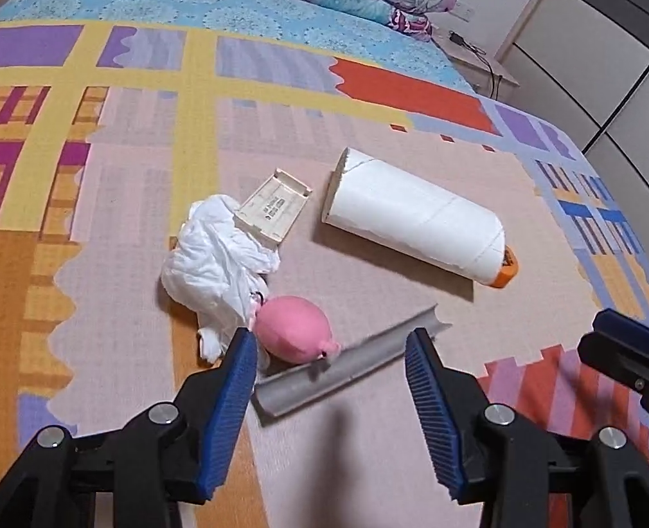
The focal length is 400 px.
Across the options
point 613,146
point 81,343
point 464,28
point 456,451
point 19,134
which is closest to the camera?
point 456,451

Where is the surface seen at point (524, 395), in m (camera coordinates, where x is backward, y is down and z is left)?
(-0.191, 0.075, -0.110)

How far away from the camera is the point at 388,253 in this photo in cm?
21.4

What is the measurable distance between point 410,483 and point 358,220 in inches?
4.88

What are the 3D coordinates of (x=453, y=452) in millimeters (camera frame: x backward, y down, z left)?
(-71, 39, -26)

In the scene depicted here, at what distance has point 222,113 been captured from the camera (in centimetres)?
23.0

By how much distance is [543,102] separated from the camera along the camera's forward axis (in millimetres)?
1777

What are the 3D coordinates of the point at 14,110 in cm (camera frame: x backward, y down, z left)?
(-17.0, -8.9, 18.9)

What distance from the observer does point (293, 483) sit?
5.19 inches

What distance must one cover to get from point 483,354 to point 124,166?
0.214m

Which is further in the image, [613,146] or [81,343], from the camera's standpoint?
[613,146]

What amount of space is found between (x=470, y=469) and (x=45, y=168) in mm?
215

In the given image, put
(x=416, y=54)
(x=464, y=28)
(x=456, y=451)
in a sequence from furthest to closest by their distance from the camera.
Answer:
(x=464, y=28) > (x=416, y=54) > (x=456, y=451)

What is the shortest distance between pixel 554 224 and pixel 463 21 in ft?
6.783

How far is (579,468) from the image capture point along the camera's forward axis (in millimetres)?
63

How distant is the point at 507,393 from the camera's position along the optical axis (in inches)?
7.41

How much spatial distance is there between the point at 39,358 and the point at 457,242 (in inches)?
7.88

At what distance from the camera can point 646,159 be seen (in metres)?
1.274

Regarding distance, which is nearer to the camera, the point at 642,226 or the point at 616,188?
the point at 642,226

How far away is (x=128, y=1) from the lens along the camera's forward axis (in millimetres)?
828

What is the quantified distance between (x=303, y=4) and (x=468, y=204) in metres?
1.302

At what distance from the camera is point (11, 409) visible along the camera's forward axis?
0.104 m

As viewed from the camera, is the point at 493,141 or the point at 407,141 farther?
the point at 493,141
